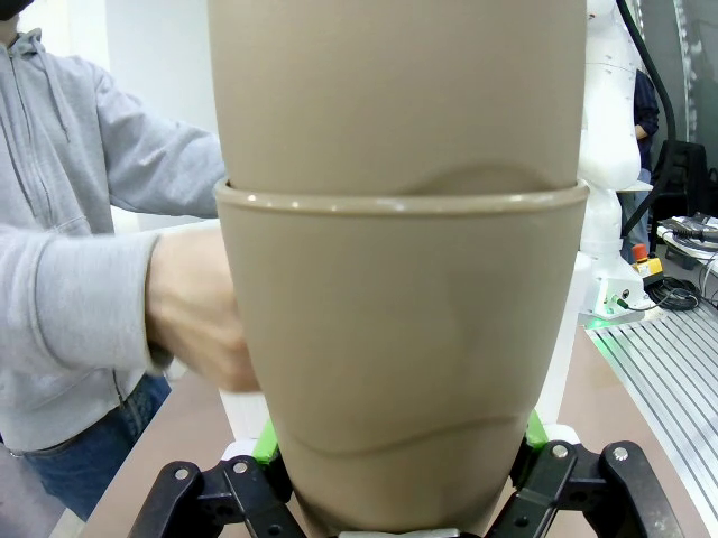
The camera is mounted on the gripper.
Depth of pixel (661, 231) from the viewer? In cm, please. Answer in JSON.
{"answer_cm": 100.0}

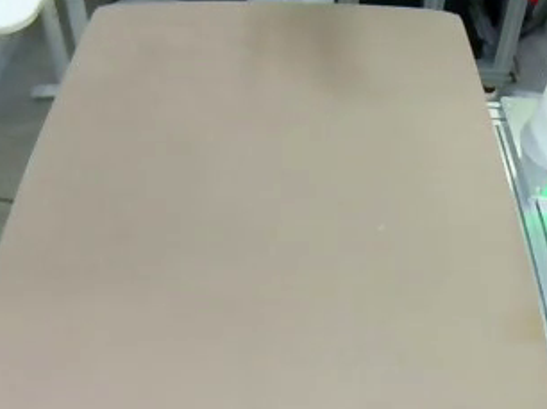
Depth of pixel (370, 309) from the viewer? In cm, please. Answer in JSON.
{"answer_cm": 64.6}

